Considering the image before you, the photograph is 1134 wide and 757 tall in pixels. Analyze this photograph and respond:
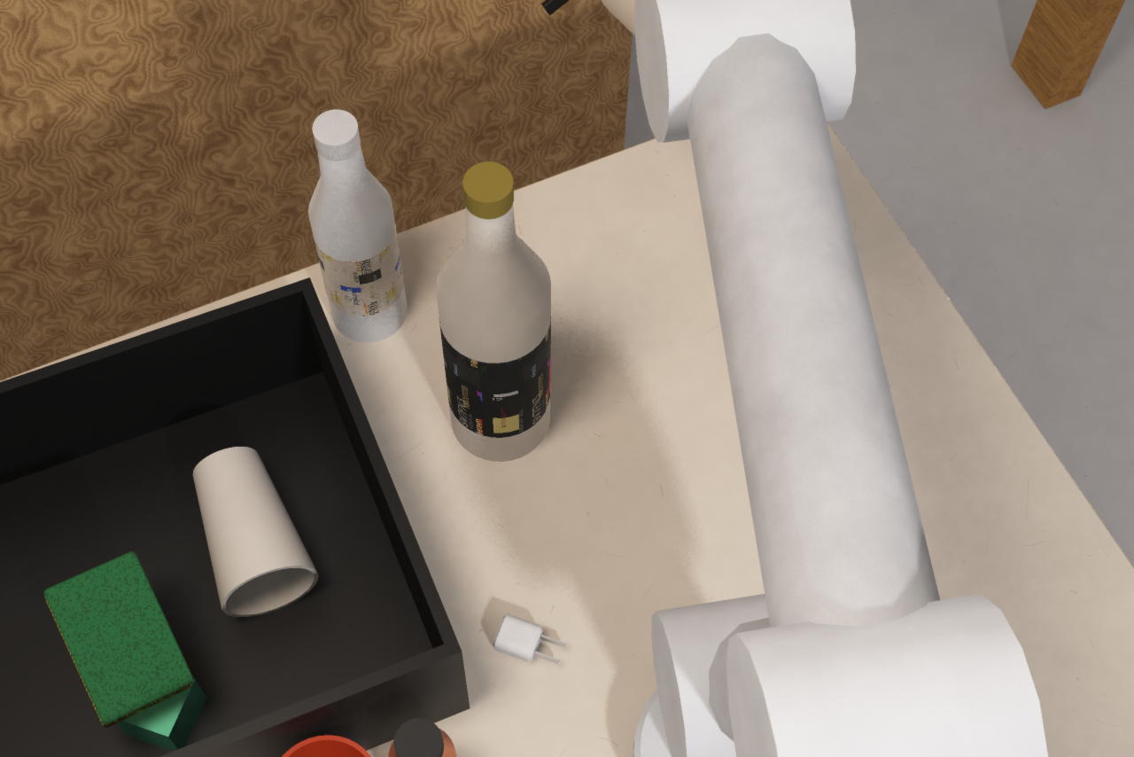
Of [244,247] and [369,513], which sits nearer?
[369,513]

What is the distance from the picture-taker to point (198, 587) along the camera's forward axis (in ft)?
3.631

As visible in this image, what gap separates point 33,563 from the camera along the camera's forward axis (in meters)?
1.114

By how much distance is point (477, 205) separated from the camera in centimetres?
91.4

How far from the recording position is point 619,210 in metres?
1.275

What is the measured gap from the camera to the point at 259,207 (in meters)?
1.689

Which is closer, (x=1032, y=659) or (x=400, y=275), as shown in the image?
(x=1032, y=659)

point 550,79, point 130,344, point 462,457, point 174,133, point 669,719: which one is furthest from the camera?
point 550,79

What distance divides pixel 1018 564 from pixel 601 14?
2.676 ft

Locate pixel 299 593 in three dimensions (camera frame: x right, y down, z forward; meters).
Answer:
(-0.190, 0.153, 1.096)

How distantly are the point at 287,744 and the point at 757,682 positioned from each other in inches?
17.94

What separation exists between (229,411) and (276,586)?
0.497 feet

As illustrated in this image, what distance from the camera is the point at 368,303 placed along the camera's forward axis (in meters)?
1.161

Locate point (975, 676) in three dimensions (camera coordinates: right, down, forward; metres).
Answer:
(0.161, 0.117, 0.608)

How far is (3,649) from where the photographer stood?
1.083m

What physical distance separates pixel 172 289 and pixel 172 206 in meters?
0.145

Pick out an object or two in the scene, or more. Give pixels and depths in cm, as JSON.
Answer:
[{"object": "sponge", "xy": [119, 638], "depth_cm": 98.9}, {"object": "bottle", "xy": [355, 235], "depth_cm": 108.6}]

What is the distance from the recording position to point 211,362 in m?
1.121
